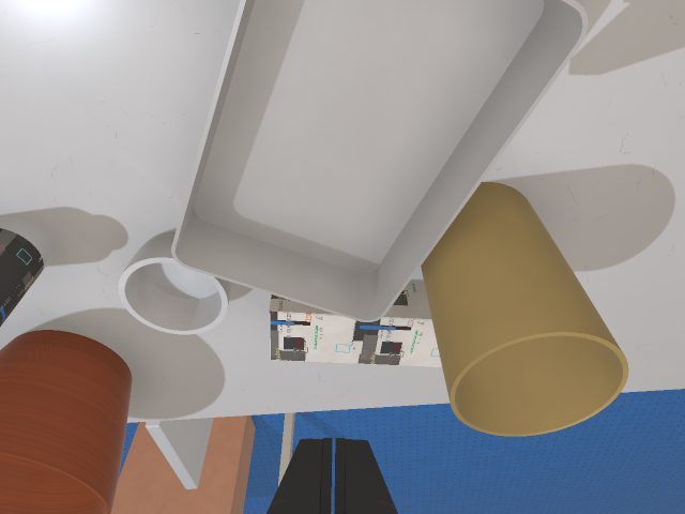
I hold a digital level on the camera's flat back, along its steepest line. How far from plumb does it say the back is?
51°

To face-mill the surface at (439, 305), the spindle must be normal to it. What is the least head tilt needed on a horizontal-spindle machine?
0°

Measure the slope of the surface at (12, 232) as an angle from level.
89°

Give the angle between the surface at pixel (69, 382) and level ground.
78°

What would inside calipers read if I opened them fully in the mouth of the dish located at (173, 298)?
7cm

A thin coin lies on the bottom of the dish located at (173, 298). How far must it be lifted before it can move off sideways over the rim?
3cm

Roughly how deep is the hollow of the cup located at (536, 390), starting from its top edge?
13cm

